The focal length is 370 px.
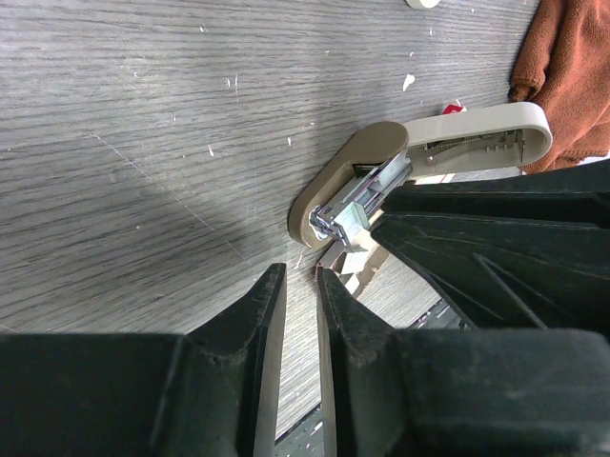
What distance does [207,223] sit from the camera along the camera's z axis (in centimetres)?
13.0

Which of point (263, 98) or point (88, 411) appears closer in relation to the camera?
point (88, 411)

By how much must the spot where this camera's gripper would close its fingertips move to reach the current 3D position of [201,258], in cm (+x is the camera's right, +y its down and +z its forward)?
(-3.5, -0.7, -1.6)

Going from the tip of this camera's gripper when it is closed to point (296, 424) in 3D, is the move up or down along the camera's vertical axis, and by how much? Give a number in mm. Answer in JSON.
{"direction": "down", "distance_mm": 102}

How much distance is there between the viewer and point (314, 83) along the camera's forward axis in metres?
0.143

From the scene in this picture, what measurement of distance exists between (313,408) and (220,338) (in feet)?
0.606

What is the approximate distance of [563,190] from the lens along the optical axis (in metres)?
0.117

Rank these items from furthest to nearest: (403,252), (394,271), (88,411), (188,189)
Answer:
(394,271), (403,252), (188,189), (88,411)

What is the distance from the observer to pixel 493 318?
141mm

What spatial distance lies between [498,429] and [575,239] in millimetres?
100

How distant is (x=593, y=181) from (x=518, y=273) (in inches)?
1.44

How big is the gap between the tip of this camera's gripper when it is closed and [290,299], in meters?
0.034

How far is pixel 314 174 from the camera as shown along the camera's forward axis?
0.162m

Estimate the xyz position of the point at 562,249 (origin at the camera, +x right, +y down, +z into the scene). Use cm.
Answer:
(7.5, 0.6, 10.7)

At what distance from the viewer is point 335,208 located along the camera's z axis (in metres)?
0.155

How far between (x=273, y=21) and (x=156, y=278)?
0.305 feet

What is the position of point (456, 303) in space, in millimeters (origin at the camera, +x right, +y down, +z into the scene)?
(57, 28, 141)

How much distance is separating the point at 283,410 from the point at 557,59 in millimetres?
307

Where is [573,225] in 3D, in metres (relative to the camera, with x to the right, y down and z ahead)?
(0.081, -0.001, 0.112)

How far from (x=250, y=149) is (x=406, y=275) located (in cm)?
17.4

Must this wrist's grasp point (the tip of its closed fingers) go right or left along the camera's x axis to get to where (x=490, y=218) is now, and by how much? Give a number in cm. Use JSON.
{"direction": "right", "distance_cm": 6.4}

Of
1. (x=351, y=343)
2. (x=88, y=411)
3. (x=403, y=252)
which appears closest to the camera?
(x=88, y=411)

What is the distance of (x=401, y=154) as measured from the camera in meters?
0.165

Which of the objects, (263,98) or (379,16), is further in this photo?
(379,16)

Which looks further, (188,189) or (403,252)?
(403,252)

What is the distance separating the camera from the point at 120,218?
4.26 inches

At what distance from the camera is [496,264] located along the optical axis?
5.00 inches
